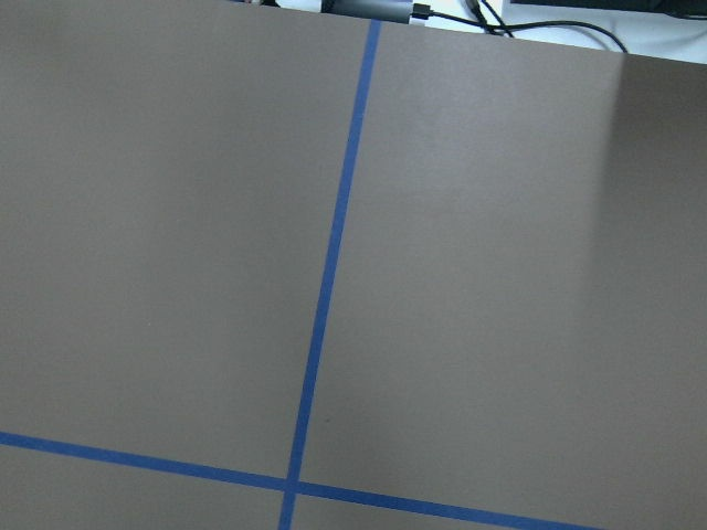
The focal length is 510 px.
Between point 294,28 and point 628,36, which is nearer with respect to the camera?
point 294,28

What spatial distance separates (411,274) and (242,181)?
163 millimetres

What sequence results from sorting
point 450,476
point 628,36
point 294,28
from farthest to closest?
point 628,36 > point 294,28 > point 450,476

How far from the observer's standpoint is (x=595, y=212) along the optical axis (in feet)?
1.388

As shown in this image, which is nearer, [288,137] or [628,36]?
[288,137]

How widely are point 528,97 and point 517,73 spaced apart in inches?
0.91

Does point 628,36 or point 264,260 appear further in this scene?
point 628,36

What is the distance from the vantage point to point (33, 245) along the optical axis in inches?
17.04

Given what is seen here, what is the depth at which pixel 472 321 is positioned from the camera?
42.0cm

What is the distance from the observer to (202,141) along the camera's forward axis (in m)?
0.436

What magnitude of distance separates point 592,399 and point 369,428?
0.599 ft

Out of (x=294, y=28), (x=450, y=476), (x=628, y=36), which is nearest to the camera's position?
(x=450, y=476)

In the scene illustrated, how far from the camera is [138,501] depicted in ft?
1.368

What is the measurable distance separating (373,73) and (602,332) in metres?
0.289

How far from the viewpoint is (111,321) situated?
0.427m

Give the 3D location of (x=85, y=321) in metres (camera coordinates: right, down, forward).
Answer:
(-0.225, 0.049, 0.428)

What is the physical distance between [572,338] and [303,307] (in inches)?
8.76

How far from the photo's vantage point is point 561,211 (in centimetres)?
42.4

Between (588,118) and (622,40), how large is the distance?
0.645ft

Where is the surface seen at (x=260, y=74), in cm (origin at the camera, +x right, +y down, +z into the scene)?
(-8.0, -16.2, 43.8)

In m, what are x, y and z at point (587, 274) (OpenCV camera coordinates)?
(0.192, 0.009, 0.420)

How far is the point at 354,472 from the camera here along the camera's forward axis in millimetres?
414

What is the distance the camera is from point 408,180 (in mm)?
429
